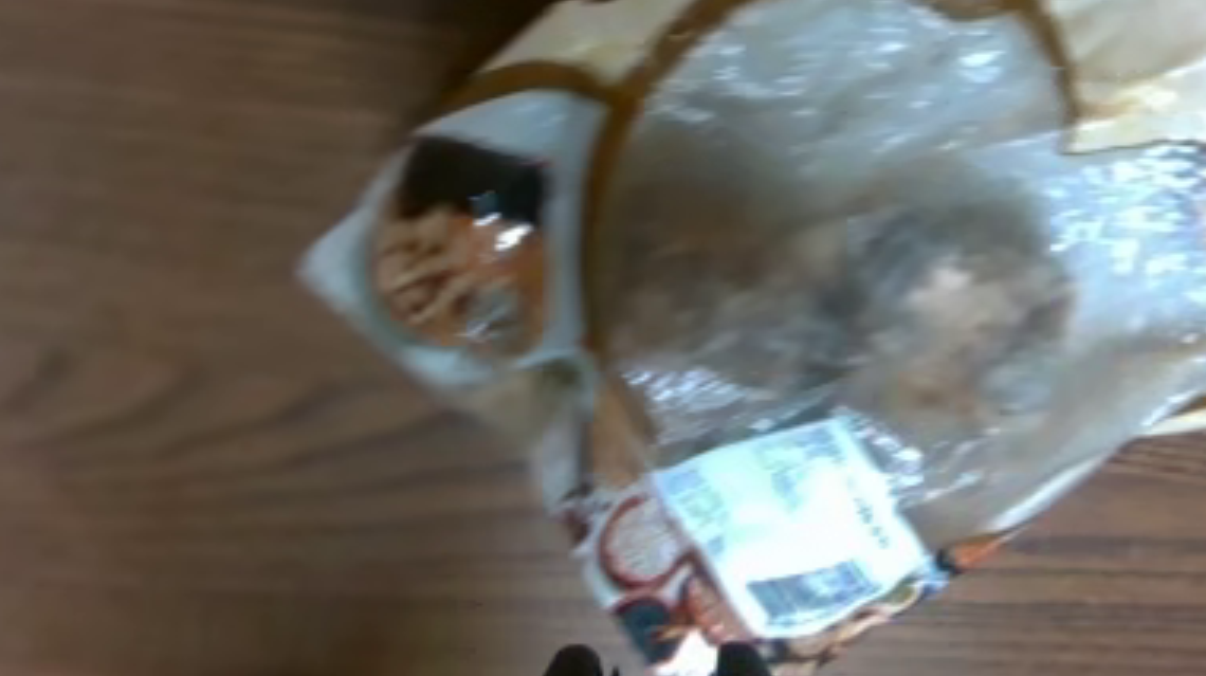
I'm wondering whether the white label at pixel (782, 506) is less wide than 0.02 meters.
Nope.

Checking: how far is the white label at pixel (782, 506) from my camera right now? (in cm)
17.9 centimeters.

